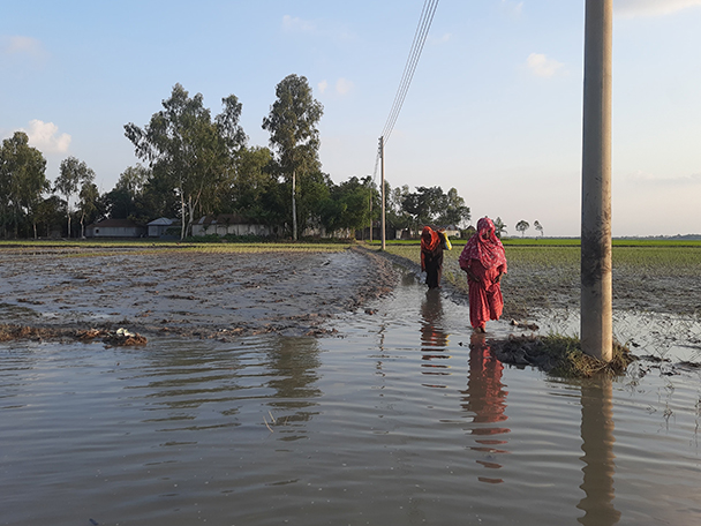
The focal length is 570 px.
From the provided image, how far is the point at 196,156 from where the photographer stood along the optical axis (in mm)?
63416

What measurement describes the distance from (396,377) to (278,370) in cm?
122

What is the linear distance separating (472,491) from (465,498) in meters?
0.09

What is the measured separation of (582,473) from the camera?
342 cm

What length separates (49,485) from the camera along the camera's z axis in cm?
307

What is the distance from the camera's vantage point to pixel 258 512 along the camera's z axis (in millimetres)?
2823

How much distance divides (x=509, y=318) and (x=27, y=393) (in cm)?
760

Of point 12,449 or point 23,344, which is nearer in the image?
point 12,449

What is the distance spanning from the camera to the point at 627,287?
15607mm

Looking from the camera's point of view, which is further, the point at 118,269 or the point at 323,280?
the point at 118,269

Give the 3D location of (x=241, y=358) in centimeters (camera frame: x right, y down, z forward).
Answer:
(-126, 110, 661)

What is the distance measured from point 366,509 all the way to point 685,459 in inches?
86.1

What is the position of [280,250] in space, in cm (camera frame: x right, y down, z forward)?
(-563, -97, 4615)

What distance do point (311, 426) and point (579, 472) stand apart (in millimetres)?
1784

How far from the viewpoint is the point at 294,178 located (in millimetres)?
63426

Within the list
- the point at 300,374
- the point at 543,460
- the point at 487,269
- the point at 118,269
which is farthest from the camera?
the point at 118,269

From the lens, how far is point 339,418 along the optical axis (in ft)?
14.4

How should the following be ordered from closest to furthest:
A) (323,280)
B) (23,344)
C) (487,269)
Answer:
(23,344) < (487,269) < (323,280)

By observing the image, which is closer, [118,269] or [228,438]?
[228,438]

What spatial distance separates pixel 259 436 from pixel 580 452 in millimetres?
2112

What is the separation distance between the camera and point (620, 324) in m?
9.48

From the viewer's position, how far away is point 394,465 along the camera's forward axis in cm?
344

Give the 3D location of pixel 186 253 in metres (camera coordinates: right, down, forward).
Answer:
(-11.48, -0.68, 39.80)
